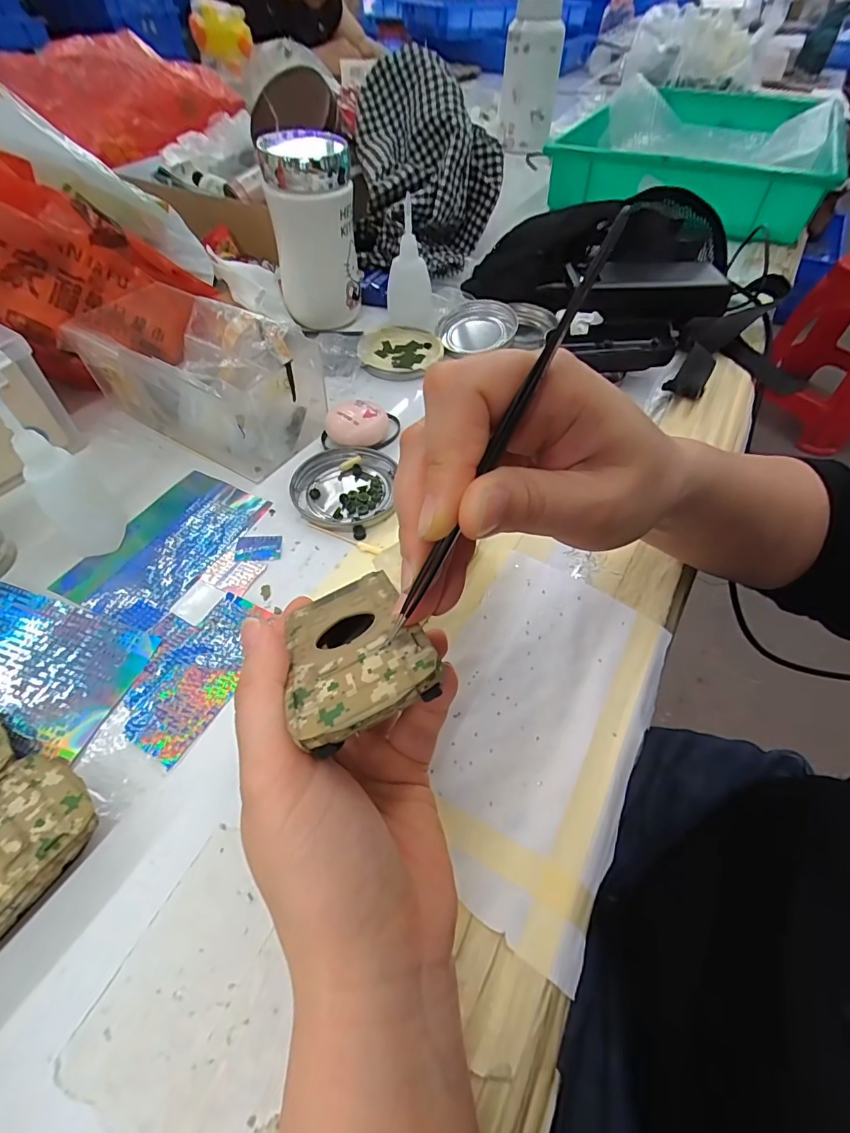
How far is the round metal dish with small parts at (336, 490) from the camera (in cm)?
34.6
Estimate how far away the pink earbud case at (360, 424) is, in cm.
37.4
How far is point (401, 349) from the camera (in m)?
0.451
